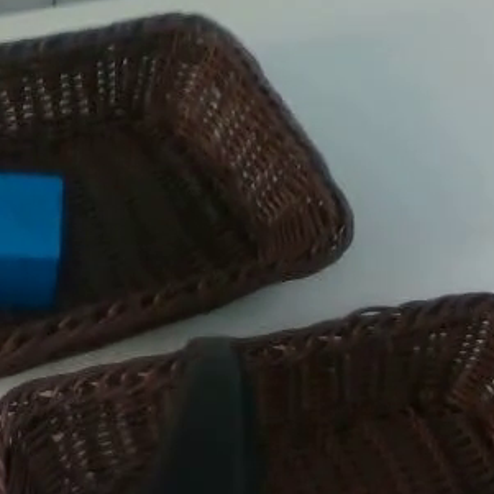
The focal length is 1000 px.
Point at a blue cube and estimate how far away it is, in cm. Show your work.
Position in the image: (10, 251)
Opposite edges: (6, 305), (14, 172)
Apparent span = √((14 - 6)² + (305 - 172)²) = 133 px
True span ≈ 6.8 cm
Distance from the camera = focal length × true span / apparent span = 1000 × 6.8 / 133 = 51.1 cm
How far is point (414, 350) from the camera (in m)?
0.502
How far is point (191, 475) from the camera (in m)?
0.085
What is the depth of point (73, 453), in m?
0.462
